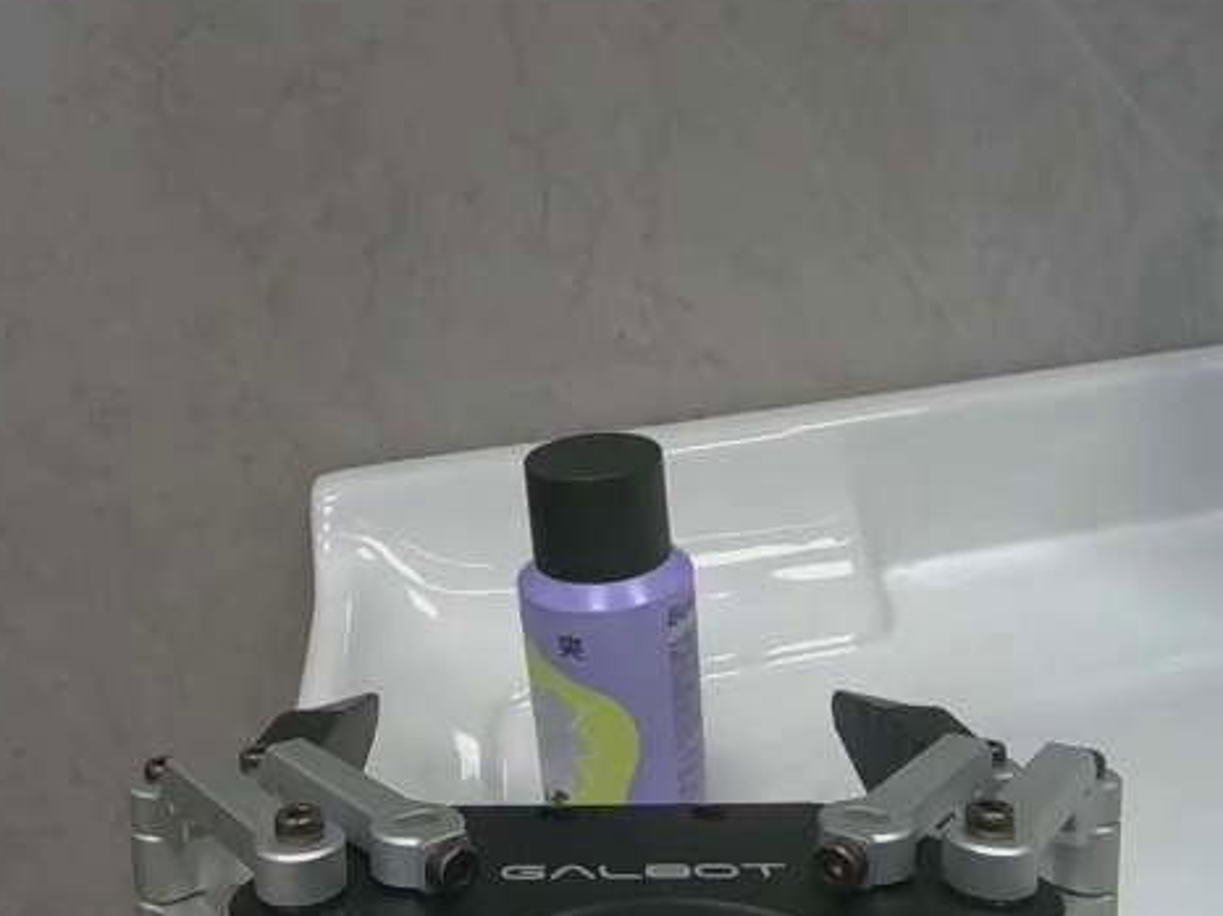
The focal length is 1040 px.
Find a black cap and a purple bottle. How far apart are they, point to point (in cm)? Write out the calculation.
Black cap: pixel (594, 484), depth: about 23.3 cm
Purple bottle: pixel (607, 589), depth: about 23.9 cm
Gap across the image: about 2.4 cm
Depth gap = 23.9 - 23.3 = 0.6 cm
Total distance = sqrt(gap across the image^2 + depth gap^2) = sqrt(2.4^2 + 0.6^2) = 2.5 cm
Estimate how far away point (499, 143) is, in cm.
38.1
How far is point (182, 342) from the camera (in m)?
0.392
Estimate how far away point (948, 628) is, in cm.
38.8
